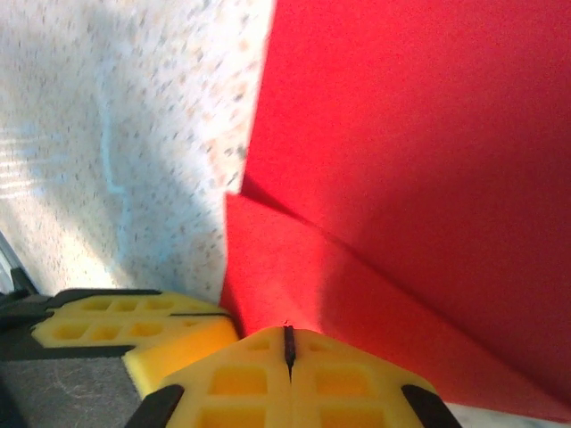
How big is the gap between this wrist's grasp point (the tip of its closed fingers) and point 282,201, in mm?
40

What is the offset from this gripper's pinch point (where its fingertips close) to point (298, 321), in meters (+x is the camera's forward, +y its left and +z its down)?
(0.016, -0.002, -0.002)

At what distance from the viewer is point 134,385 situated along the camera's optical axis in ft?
0.331

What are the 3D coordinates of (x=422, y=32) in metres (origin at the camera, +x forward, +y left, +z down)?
(0.066, -0.026, -0.035)

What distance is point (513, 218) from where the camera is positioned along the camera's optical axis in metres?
0.063

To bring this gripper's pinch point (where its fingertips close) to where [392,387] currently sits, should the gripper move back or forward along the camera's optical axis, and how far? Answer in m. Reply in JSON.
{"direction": "back", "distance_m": 0.032}

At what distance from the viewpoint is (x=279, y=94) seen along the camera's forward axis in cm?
9.2

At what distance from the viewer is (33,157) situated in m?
0.268

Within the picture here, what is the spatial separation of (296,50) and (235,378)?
76 mm

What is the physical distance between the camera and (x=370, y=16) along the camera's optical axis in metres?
0.071

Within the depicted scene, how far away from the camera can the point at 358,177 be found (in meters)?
0.083

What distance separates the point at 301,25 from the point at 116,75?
4.04 inches

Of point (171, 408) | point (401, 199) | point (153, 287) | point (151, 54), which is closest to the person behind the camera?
point (171, 408)

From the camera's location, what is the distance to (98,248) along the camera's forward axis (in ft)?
0.716

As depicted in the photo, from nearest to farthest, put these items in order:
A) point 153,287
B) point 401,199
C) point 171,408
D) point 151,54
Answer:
1. point 171,408
2. point 401,199
3. point 151,54
4. point 153,287

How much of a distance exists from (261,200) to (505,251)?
6.5 cm

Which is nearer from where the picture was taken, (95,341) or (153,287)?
(95,341)

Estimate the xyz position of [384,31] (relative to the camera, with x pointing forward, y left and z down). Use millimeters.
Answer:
(70, -20, -38)

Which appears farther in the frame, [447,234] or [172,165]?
[172,165]

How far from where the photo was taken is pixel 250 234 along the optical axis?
114mm

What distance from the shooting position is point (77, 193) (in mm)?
220

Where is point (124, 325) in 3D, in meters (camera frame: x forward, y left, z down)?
(0.116, 0.054, 0.036)

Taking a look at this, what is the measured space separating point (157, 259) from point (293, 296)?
0.086 meters

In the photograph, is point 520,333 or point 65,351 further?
point 65,351

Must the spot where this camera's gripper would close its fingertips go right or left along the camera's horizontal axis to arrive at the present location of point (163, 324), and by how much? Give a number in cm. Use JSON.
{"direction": "left", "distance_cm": 4.3}

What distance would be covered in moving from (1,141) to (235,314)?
13.27 inches

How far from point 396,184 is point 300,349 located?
0.042m
